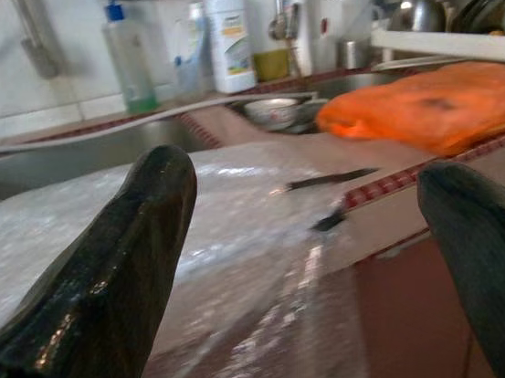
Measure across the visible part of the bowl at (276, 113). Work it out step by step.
Actual size ≈ 8.8 cm
Edges: (248, 117), (296, 112)
Apparent size = √((296 − 248)² + (117 − 112)²) = 48 px
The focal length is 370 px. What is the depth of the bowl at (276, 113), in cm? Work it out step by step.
Depth = focal length × actual size / apparent size = 370 × 8.8 / 48 = 67.8 cm
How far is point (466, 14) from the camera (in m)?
0.72
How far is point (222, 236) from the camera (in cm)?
27.9
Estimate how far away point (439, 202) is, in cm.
9.3
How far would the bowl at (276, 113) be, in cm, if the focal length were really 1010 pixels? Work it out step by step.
Depth = focal length × actual size / apparent size = 1010 × 8.8 / 48 = 185.2 cm
